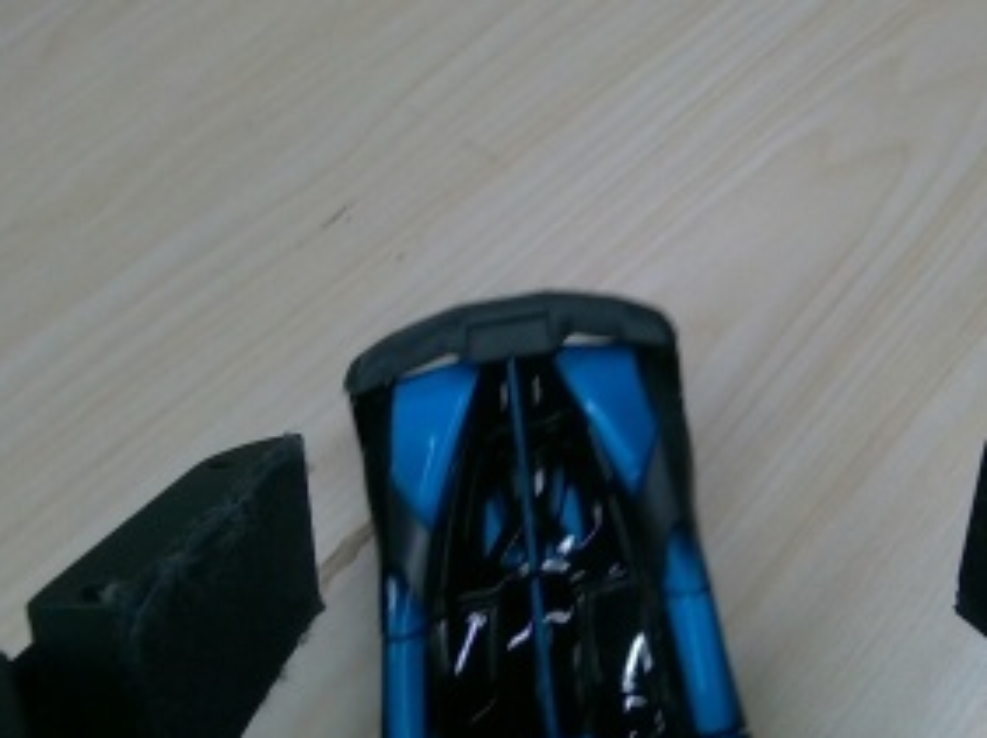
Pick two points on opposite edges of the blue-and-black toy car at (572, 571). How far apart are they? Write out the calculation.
True size ~ 5.6 cm
Opposite edges: (382, 587), (703, 561)
Size in pixels = sqrt((703 - 382)**2 + (587 - 561)**2) = 322 px
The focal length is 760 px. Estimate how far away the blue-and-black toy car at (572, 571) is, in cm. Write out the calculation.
Distance from the camera = focal length * true size / size in pixels = 760 * 5.6 / 322 = 13.2 cm
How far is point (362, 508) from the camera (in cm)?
17.9
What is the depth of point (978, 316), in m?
0.187
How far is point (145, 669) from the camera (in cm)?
6.2
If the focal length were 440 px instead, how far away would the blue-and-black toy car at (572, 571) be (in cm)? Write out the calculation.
Distance from the camera = focal length * true size / size in pixels = 440 * 5.6 / 322 = 7.7 cm
